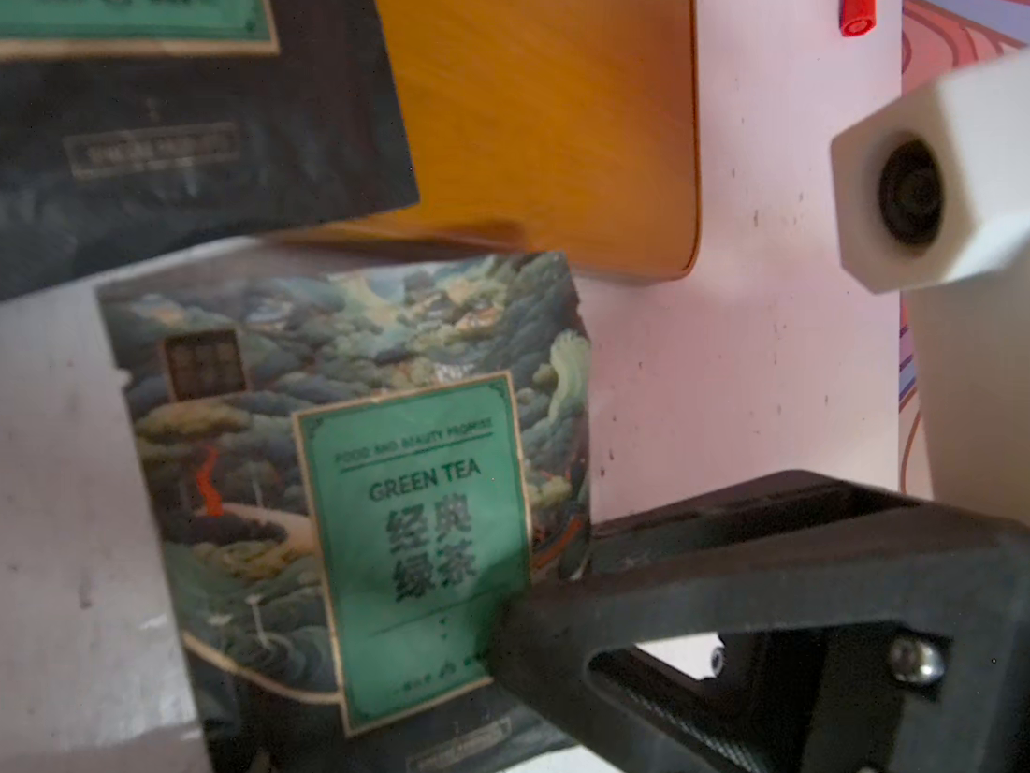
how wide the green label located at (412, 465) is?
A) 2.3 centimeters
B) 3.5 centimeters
B
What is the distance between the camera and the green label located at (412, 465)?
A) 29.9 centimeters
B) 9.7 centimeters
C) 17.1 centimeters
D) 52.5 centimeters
B
